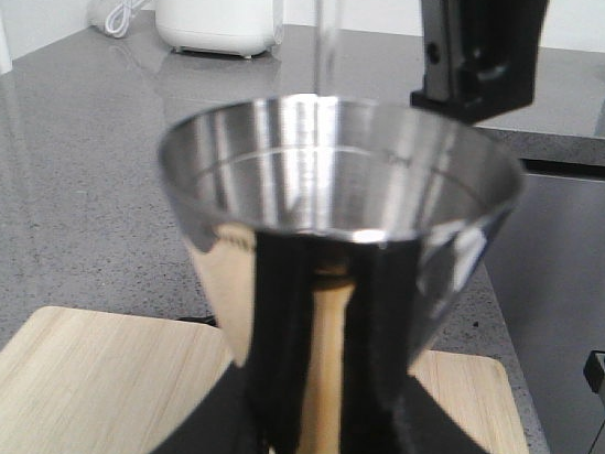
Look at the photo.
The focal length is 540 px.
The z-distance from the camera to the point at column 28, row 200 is 481 millimetres.
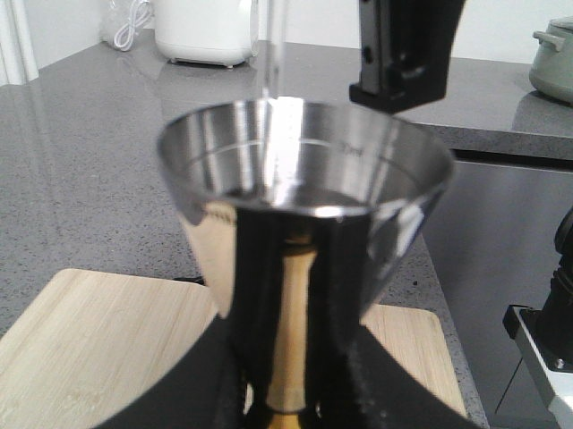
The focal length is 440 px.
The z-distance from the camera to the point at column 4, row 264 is 356 millimetres.
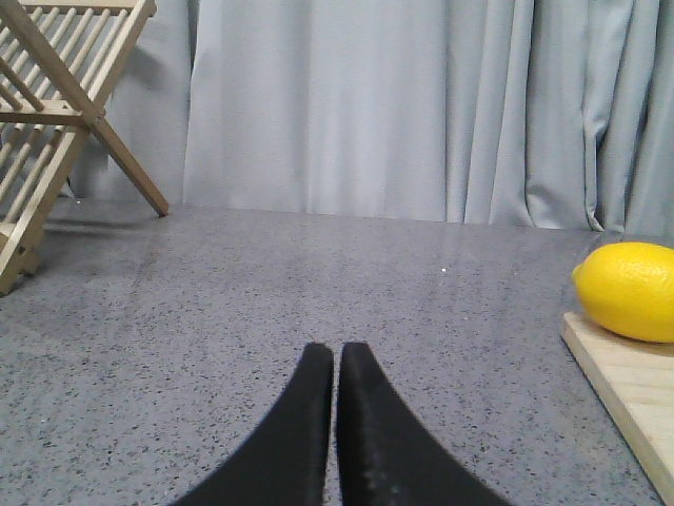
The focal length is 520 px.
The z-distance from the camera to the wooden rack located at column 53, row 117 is 508 millimetres.
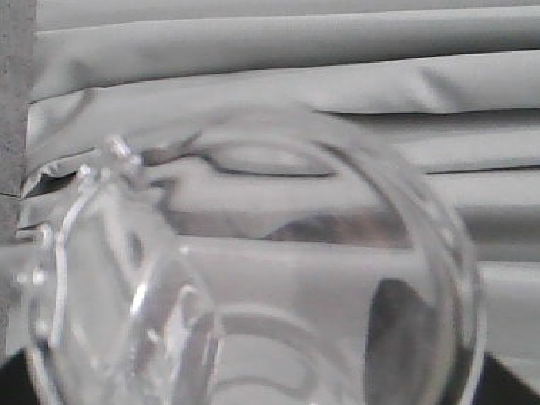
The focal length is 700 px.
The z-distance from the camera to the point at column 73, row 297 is 87 millimetres.
